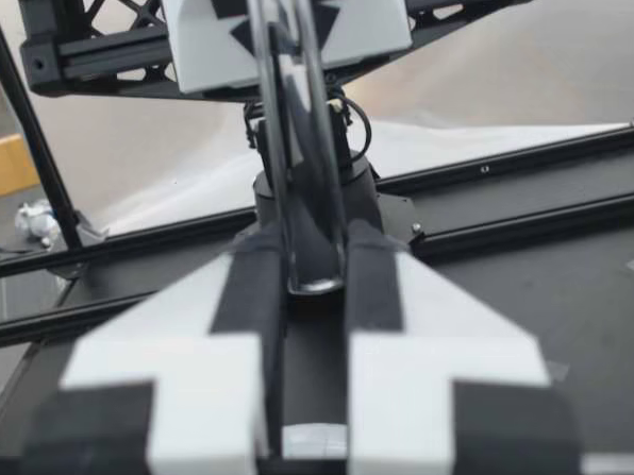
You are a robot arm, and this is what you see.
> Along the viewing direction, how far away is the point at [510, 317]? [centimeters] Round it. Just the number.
57
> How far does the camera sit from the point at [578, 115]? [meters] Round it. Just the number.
0.93
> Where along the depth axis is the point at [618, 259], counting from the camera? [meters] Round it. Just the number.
0.61
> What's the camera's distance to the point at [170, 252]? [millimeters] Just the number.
825
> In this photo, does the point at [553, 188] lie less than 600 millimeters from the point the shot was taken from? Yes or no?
No
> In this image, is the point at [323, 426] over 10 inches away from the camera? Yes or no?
Yes
